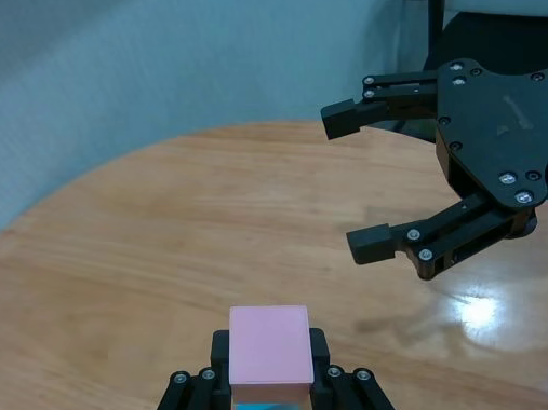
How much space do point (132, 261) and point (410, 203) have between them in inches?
9.55

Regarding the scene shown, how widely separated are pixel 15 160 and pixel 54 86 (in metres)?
0.09

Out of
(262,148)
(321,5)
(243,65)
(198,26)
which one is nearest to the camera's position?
(262,148)

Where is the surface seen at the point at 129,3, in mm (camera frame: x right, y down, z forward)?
(-162, -225, 472)

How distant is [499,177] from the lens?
0.18 m

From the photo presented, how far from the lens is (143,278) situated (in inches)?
13.74

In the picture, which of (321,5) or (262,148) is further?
(321,5)

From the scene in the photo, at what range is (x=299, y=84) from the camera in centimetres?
86.1

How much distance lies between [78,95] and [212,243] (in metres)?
0.24

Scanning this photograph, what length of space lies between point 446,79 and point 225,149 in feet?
0.88

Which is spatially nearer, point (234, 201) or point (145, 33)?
point (234, 201)

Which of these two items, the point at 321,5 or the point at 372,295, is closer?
the point at 372,295

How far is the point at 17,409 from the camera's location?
285mm

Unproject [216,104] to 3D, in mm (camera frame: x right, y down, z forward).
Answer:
(-89, -155, 658)

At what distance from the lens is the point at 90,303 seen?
0.34 meters

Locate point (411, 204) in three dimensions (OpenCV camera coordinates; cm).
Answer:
(11.3, 0.0, 36.1)

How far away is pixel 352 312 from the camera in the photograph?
30.3 cm

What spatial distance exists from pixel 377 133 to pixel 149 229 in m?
0.24

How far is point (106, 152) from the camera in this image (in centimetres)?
50.4

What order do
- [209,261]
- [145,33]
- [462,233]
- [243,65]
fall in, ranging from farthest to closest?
1. [243,65]
2. [145,33]
3. [209,261]
4. [462,233]

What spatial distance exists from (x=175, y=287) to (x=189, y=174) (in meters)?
0.13

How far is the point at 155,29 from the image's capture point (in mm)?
514

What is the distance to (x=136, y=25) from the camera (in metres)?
0.49
